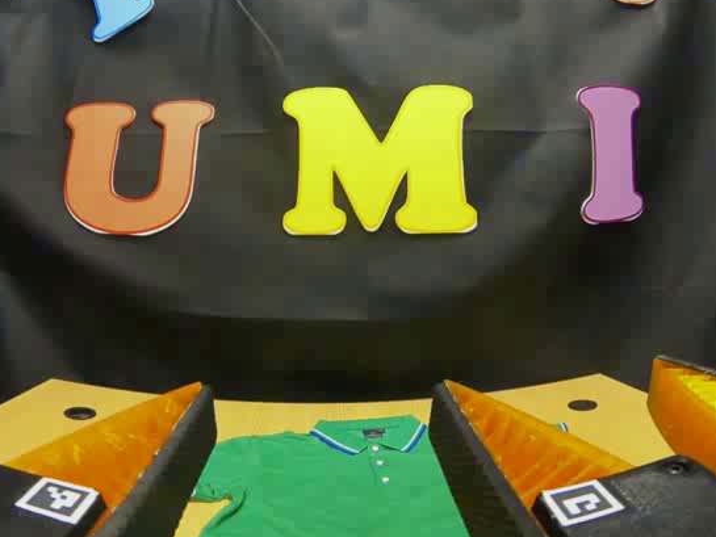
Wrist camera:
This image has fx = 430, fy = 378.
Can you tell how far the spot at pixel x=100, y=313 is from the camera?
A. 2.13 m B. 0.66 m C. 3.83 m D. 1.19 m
B
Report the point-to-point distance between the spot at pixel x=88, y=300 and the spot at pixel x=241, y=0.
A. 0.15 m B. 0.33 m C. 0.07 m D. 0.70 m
D
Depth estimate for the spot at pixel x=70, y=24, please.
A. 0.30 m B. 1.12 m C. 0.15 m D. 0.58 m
D
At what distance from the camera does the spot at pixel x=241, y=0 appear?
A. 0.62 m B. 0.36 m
A
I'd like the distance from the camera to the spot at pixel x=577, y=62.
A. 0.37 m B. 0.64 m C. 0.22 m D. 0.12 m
B
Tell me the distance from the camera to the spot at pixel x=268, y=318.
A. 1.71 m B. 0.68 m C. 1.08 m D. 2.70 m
B
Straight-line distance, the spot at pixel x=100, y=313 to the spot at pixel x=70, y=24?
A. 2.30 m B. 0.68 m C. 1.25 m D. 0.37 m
B
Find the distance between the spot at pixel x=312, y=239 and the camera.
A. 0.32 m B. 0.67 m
B
